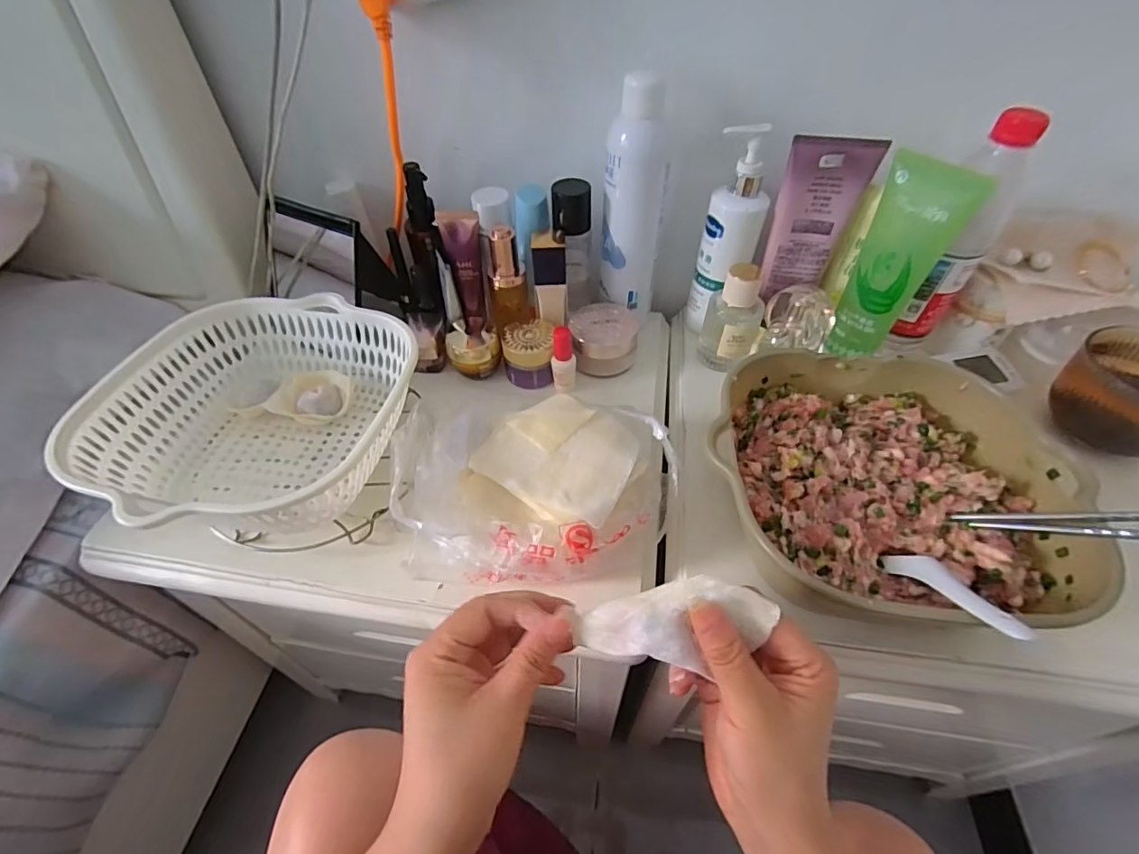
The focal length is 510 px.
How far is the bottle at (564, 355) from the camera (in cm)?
48.5
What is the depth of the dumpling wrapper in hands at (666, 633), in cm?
25.5
